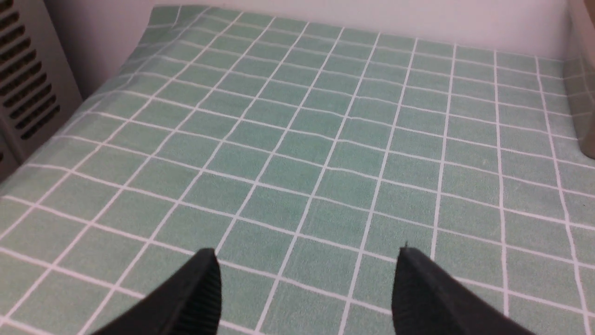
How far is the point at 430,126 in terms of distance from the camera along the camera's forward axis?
41.1 centimetres

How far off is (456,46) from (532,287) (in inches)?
13.70

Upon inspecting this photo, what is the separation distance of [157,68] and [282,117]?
0.167 meters

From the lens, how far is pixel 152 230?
0.306m

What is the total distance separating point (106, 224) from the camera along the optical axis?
0.308 m

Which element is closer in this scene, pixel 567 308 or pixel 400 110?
pixel 567 308

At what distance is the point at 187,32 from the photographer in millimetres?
541

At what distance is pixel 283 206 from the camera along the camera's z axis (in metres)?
0.327

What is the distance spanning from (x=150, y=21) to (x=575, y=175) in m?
0.528

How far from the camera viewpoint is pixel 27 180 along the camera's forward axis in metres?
0.338

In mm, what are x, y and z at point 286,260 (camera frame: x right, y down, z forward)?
(-9, 61, 290)

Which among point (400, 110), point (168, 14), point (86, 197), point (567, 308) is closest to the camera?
point (567, 308)

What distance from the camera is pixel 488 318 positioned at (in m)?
0.080

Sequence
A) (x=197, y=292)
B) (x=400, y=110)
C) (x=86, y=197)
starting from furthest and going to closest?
(x=400, y=110) → (x=86, y=197) → (x=197, y=292)

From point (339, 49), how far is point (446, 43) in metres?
0.141

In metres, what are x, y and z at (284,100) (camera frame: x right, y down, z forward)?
(-0.015, -0.075, 0.434)

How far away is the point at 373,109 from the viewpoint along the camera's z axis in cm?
42.8

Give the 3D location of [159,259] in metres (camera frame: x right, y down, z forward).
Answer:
(-0.096, 0.059, 0.288)

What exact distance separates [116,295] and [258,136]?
183mm

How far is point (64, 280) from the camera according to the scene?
27.4 cm

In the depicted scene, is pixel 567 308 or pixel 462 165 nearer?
pixel 567 308

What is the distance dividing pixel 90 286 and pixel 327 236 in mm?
161

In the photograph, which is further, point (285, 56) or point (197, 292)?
point (285, 56)
